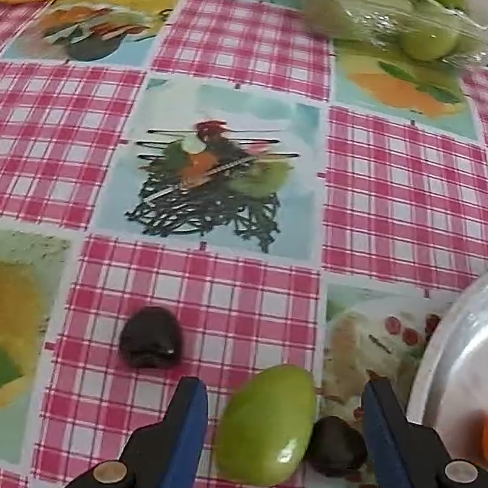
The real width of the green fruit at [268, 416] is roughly 35 mm.
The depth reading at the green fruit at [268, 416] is 161 mm.
